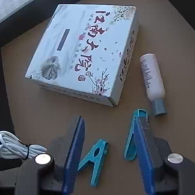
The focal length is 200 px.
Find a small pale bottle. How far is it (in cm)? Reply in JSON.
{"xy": [151, 77], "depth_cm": 21.5}
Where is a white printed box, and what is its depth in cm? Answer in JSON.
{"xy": [82, 54], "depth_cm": 23.1}
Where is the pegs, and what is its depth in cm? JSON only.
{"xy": [96, 156], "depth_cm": 20.1}
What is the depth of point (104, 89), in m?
0.206
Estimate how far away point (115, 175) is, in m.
0.199
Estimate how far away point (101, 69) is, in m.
0.216
